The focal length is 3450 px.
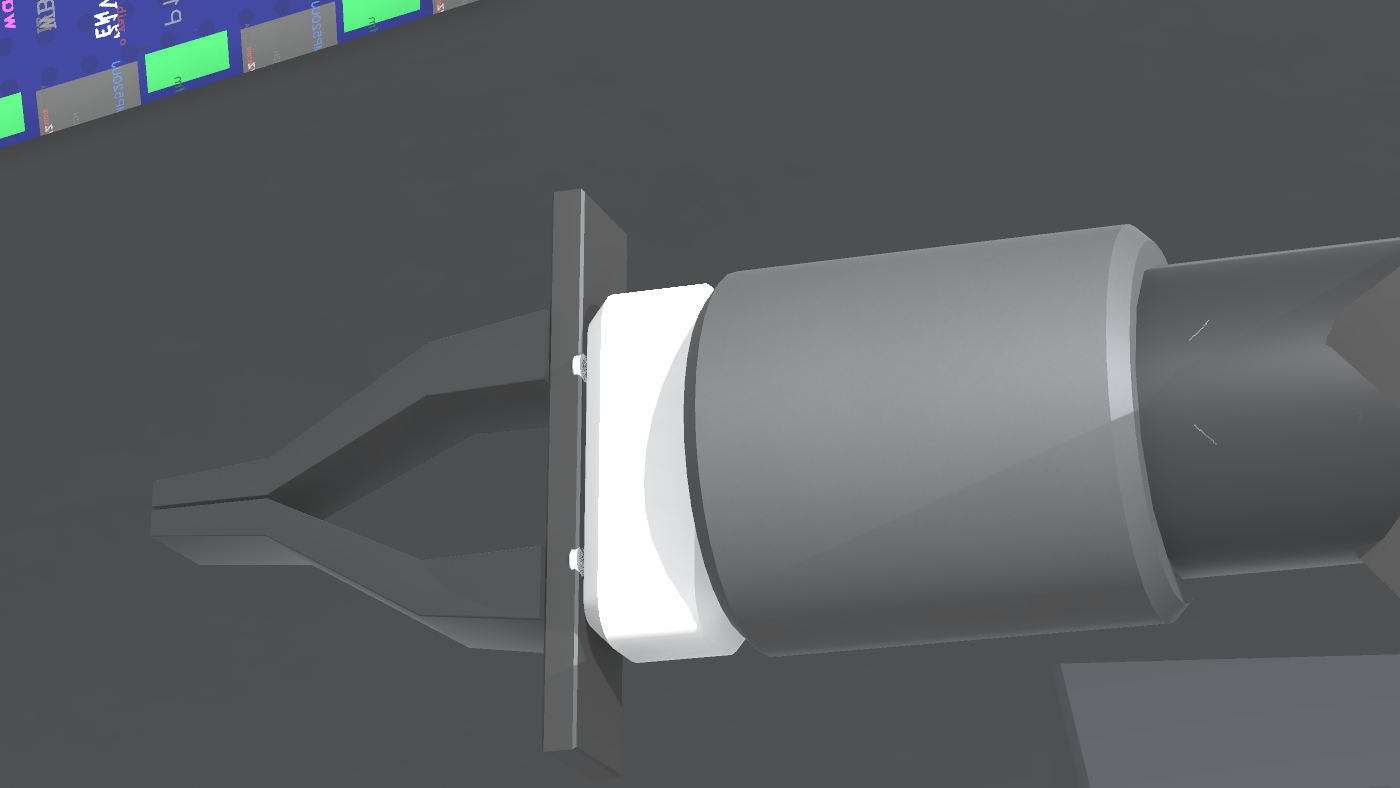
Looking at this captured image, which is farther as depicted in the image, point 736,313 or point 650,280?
point 650,280

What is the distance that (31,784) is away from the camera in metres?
2.022

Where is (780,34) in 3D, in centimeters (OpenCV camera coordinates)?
(6.8, -30.2, 289.9)

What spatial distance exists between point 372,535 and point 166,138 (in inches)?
23.75

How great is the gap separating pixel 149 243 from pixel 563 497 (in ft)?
6.734

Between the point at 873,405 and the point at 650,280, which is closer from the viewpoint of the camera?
the point at 873,405

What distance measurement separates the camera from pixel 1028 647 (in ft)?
7.032

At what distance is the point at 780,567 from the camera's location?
0.546 m

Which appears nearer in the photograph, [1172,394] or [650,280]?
[1172,394]

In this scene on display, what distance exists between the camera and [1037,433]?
1.732ft

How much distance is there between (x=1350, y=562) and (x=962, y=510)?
0.063 metres

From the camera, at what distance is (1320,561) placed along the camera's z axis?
1.775 feet

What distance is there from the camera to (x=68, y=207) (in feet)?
8.636

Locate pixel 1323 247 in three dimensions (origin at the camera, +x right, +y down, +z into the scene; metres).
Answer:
(0.099, -0.023, 0.546)

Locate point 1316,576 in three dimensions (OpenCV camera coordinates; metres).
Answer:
(0.395, 0.117, 2.211)

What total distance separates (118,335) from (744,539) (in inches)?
77.54

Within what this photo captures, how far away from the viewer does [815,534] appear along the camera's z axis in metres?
0.541

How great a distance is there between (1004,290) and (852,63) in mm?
2328

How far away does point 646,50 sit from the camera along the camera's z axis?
2.872 m

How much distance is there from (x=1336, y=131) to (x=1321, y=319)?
7.447 ft

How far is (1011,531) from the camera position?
20.98 inches
